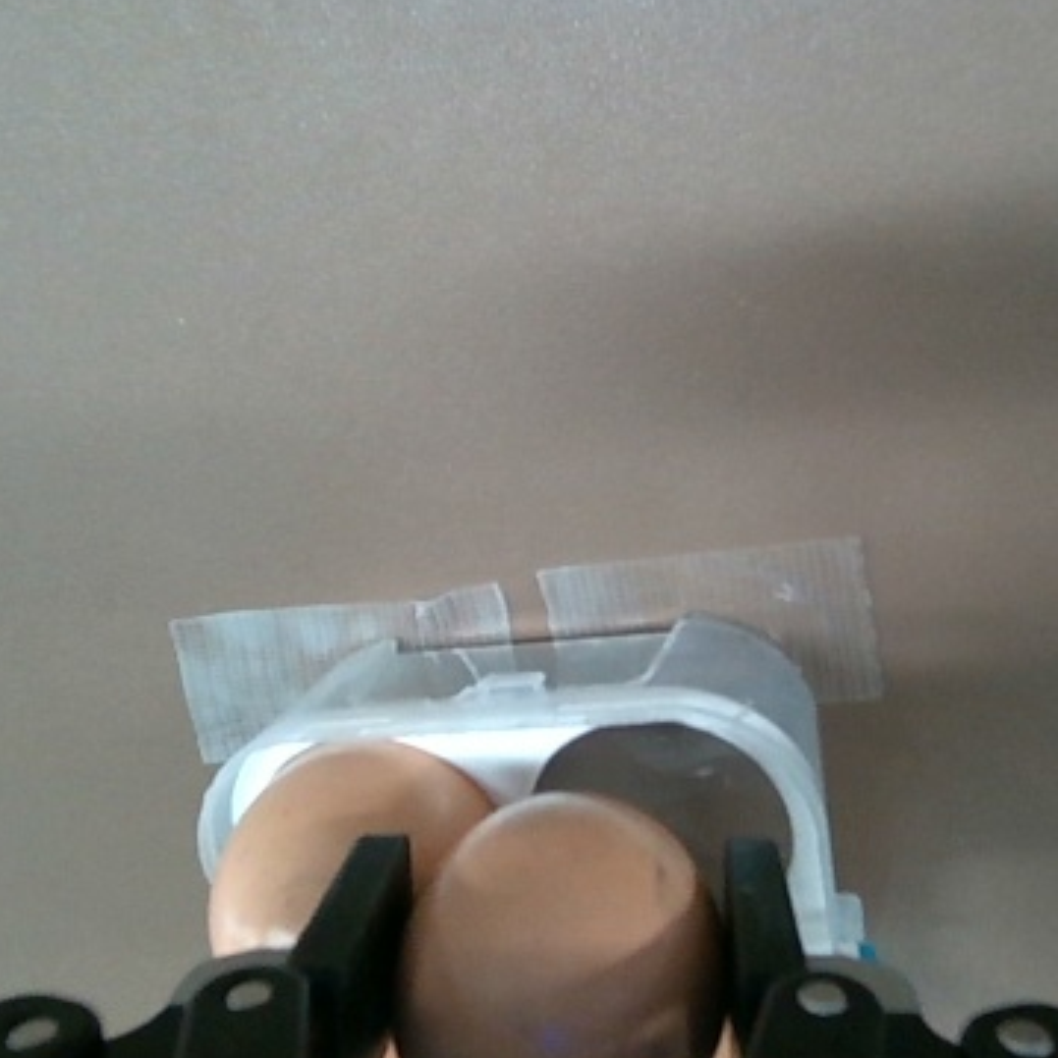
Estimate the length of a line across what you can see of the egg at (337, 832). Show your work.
True size ≈ 4.0 cm
Opposite edges: (214, 885), (466, 778)
Size in the image = √((466 - 214)² + (885 - 778)²) = 274 px
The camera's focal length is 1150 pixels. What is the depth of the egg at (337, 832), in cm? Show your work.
Distance = focal length · true size / size in the image = 1150 · 4.0 / 274 = 16.8 cm
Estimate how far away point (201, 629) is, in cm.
21.8
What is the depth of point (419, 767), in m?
0.17
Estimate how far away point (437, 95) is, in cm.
18.3
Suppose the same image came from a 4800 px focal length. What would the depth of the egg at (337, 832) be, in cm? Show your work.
Distance = focal length · true size / size in the image = 4800 · 4.0 / 274 = 70.1 cm
